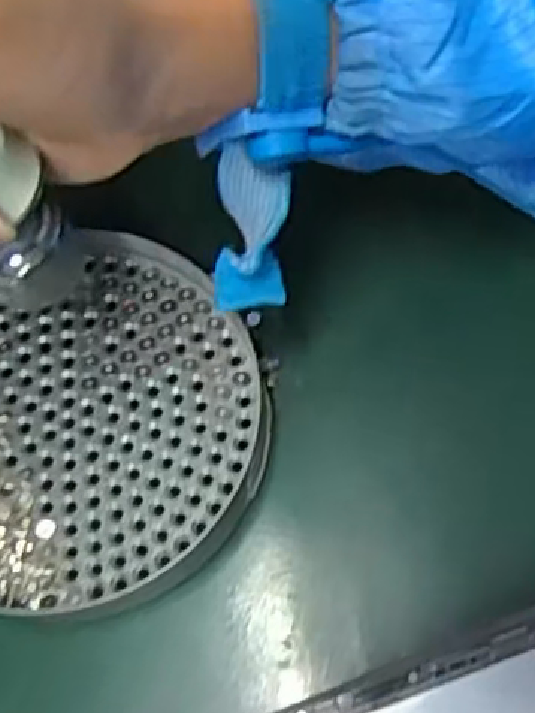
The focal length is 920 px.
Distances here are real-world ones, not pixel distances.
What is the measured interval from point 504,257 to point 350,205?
0.172ft

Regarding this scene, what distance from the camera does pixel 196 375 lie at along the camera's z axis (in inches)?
11.08

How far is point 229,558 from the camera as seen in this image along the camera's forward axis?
27.5cm

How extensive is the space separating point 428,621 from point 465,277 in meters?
0.111

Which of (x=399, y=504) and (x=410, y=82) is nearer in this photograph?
(x=410, y=82)

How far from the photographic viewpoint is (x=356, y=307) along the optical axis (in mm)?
298

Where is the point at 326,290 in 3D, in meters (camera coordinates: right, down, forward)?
(0.019, -0.020, 0.298)

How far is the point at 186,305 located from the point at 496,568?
124 mm

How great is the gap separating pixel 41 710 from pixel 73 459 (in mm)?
71

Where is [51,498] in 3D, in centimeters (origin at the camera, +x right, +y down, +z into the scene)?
(-6.1, 4.2, 27.2)

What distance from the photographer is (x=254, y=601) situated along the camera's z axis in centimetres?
26.8

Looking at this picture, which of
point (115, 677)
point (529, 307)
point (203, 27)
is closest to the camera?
point (203, 27)

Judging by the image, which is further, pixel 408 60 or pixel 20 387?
pixel 20 387

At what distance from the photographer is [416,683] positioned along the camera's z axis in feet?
0.740

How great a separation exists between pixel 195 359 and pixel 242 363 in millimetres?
15

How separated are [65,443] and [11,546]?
0.108 feet

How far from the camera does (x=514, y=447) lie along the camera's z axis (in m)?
0.281

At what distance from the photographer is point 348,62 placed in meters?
0.227

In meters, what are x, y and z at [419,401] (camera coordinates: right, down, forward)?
(0.048, 0.015, 0.290)

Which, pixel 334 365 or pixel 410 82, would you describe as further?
pixel 334 365

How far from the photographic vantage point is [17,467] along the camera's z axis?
10.91 inches

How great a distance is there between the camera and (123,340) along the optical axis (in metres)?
0.289

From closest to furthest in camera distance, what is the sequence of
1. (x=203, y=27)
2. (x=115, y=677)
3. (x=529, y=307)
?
1. (x=203, y=27)
2. (x=115, y=677)
3. (x=529, y=307)
